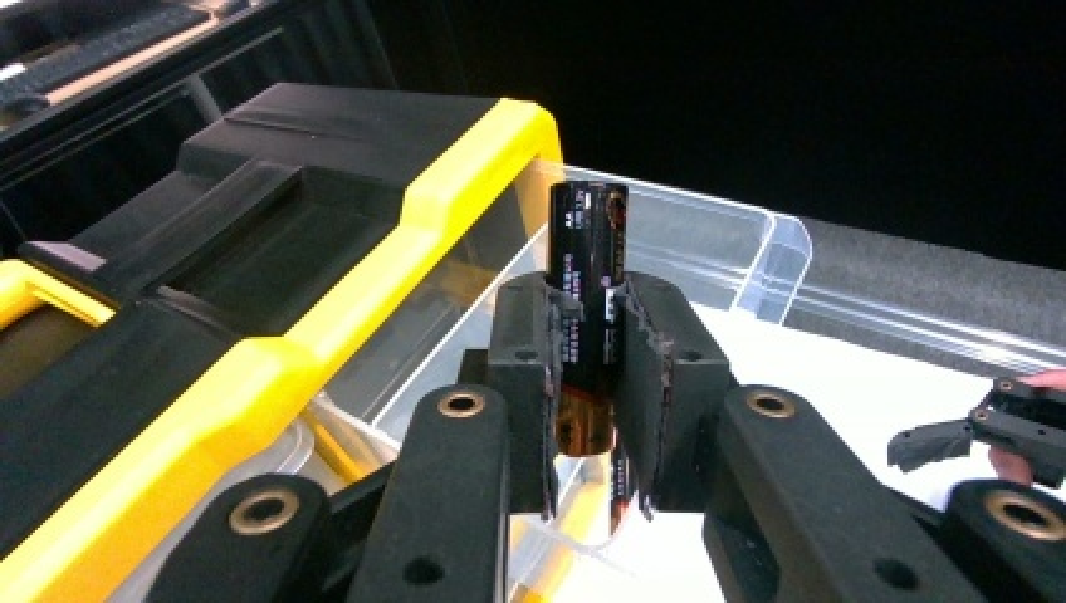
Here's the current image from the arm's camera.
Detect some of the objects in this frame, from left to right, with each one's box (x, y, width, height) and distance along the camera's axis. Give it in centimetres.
black keyboard: [0, 5, 209, 101], 113.5 cm
black yellow toolbox: [0, 85, 561, 515], 14.1 cm
clear plastic container: [111, 420, 228, 180], 14.1 cm
clear plastic container: [367, 163, 445, 437], 17.9 cm
clear plastic container: [794, 286, 272, 88], 109.5 cm

